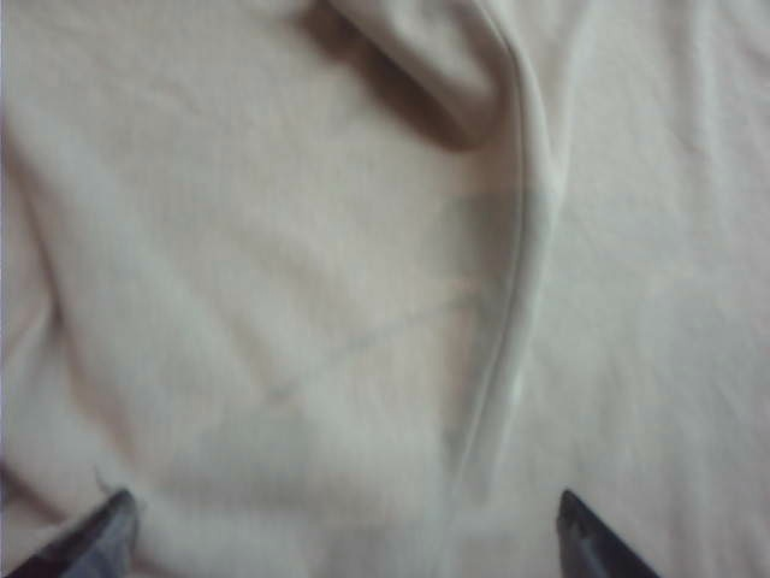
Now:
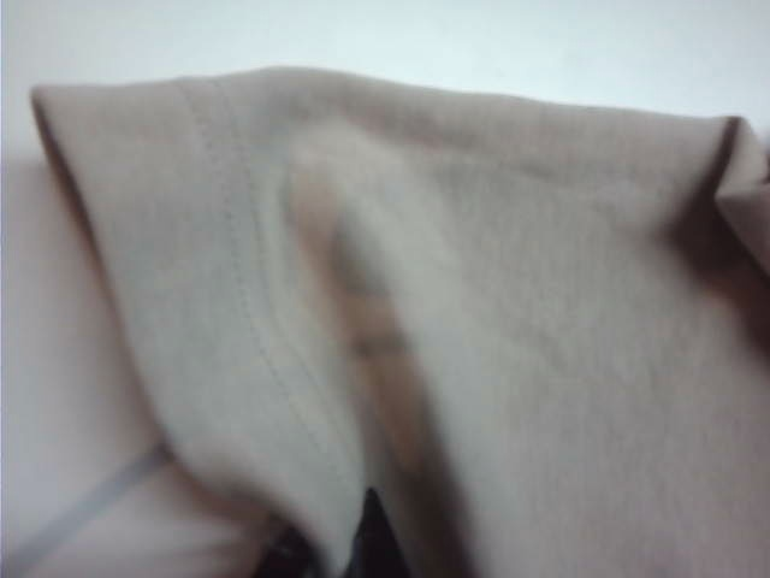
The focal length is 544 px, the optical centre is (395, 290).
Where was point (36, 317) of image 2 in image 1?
out of view
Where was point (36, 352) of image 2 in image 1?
out of view
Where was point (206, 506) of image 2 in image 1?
out of view
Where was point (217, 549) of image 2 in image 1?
out of view
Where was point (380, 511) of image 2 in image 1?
on the gripper
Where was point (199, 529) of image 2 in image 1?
out of view
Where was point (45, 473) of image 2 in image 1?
out of view
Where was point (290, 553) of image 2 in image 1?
on the gripper
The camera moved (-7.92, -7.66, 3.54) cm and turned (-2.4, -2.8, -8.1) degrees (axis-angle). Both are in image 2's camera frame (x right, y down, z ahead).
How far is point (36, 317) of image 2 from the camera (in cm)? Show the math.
Match in image 1: out of view, so can't triangulate
Depth by eye ≈ 9.3 cm
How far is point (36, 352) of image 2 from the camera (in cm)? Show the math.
Match in image 1: out of view, so can't triangulate
Depth by eye ≈ 9.3 cm
